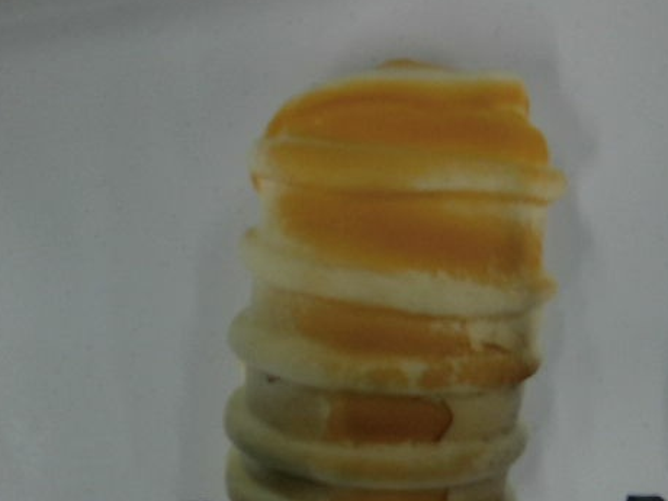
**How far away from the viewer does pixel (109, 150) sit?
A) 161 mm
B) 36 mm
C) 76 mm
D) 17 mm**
A

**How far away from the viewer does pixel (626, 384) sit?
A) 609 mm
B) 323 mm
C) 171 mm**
C

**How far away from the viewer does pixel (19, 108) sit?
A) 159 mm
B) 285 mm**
A

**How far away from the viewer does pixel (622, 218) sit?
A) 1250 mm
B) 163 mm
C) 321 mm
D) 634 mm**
B

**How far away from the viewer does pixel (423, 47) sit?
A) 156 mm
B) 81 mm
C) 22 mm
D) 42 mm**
A

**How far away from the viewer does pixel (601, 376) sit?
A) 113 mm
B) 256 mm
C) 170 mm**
C

